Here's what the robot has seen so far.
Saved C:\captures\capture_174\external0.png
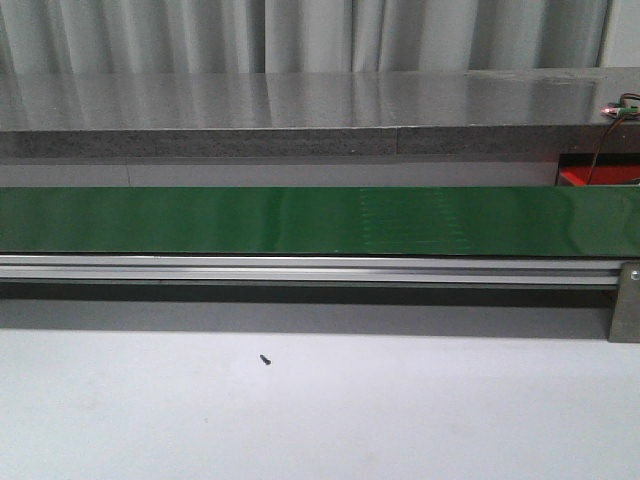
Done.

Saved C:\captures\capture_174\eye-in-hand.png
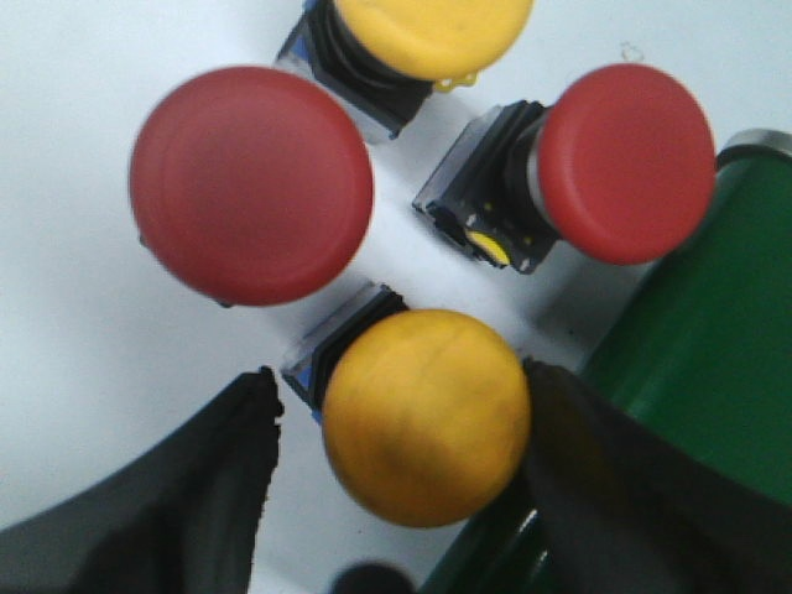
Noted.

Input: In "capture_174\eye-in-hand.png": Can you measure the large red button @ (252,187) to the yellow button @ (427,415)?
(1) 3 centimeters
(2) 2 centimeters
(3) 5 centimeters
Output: (3) 5 centimeters
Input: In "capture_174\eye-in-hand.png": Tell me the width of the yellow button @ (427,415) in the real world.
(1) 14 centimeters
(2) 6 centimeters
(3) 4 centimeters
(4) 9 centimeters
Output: (3) 4 centimeters
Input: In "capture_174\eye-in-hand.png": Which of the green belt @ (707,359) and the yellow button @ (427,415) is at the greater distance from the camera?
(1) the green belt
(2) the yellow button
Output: (1) the green belt
